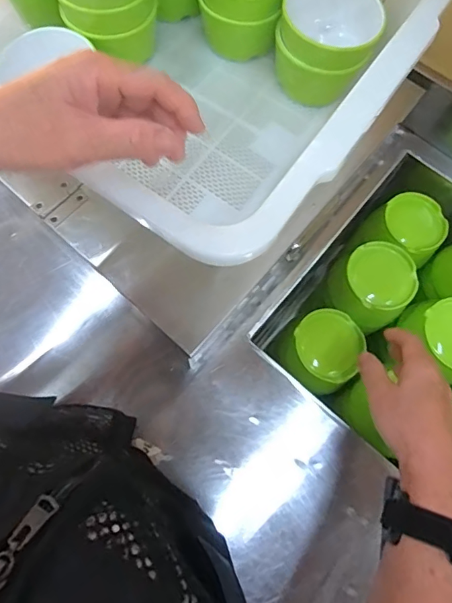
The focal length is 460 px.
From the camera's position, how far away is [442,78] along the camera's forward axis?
1.854 feet

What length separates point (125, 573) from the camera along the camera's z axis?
220mm

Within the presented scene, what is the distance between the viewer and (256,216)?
322mm

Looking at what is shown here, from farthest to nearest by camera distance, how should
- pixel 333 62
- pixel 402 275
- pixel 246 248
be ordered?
pixel 402 275, pixel 333 62, pixel 246 248

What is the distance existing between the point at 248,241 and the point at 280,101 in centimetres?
29.4

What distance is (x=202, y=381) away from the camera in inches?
22.16

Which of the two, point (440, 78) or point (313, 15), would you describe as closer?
point (313, 15)

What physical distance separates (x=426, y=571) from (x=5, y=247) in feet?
1.753

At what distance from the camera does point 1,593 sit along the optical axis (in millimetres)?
192

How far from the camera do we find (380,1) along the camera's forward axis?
1.513ft

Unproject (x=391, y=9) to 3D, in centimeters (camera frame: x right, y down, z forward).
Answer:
(18.7, -32.8, 47.1)

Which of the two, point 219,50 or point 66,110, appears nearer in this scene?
point 66,110

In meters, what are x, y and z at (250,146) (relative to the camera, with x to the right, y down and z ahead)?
(0.029, -0.184, 0.517)

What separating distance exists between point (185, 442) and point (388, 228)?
1.315ft

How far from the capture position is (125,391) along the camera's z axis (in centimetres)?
56.5

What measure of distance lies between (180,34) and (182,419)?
1.558 ft

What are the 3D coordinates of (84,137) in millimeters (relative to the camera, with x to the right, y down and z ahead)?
(-78, -91, 241)

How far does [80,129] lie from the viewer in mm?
240

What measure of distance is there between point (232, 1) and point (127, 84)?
30.5 cm

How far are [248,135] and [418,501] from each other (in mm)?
388

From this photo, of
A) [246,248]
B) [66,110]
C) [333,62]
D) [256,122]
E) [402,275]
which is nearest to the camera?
[66,110]

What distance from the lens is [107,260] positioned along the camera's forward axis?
51.5cm
